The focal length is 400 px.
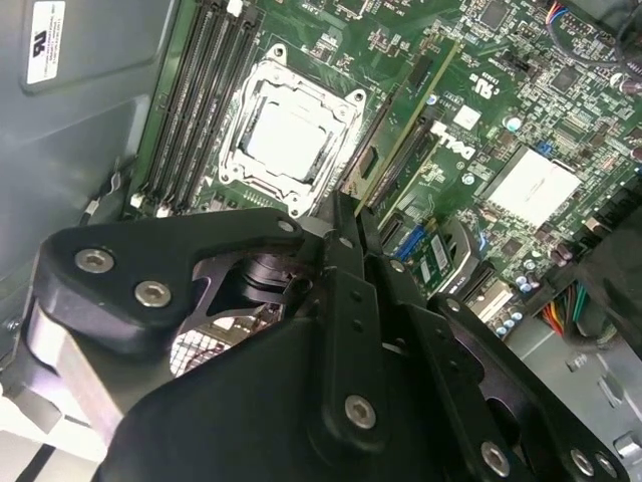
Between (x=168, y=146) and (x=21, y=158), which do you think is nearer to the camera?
(x=21, y=158)

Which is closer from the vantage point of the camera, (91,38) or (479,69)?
(91,38)

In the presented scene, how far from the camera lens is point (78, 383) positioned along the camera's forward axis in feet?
0.224

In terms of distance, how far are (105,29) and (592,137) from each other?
280mm

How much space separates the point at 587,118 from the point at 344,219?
19.8cm

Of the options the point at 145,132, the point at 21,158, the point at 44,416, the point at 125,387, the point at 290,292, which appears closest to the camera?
the point at 125,387

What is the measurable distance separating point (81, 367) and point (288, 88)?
21.3 centimetres

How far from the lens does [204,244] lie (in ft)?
0.293

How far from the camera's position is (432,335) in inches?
3.64

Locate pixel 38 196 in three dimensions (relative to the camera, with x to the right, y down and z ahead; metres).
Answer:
(-0.138, -0.021, 0.193)

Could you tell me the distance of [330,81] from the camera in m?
0.245

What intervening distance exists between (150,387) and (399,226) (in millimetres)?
243

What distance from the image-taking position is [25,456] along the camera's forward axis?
154.2 cm

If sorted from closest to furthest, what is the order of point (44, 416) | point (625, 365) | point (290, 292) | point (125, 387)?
point (125, 387) → point (290, 292) → point (44, 416) → point (625, 365)

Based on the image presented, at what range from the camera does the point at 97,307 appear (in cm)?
6.5

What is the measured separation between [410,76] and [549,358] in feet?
0.732

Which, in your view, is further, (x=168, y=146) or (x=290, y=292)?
(x=168, y=146)

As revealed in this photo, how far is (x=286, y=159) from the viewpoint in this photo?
0.876 feet

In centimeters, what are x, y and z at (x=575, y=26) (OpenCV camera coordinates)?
(14.3, -11.8, 21.9)

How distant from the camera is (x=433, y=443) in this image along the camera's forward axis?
0.233ft

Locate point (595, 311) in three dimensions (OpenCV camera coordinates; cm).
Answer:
(18.2, 4.8, 25.9)

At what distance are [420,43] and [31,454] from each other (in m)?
1.995

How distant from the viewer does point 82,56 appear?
171 mm
